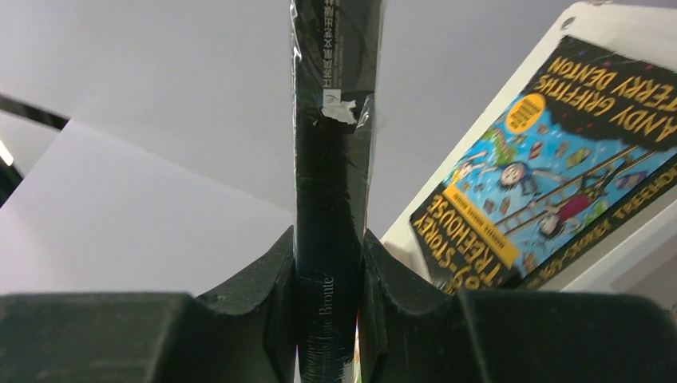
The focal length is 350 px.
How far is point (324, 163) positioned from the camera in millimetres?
82

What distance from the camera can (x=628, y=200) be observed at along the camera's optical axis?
0.578ft

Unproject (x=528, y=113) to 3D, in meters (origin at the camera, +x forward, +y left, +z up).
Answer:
(0.263, -0.147, 0.059)

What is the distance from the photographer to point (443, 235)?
293 millimetres

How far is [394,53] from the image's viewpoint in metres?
0.474

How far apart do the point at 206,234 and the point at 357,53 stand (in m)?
0.826

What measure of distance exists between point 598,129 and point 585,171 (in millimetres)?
28

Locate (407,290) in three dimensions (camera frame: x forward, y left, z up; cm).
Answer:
(7.9, -1.6, -2.3)

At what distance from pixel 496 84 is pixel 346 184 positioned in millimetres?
459

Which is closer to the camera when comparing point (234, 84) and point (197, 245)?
point (234, 84)

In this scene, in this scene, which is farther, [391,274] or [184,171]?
[184,171]

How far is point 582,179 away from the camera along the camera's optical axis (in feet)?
0.654

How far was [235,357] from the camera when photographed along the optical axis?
0.176 ft

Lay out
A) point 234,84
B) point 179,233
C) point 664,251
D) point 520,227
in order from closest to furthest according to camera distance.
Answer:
point 520,227
point 664,251
point 234,84
point 179,233

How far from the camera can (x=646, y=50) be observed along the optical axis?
0.658ft

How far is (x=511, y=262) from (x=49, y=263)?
0.826 m

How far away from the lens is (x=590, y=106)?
0.215 m
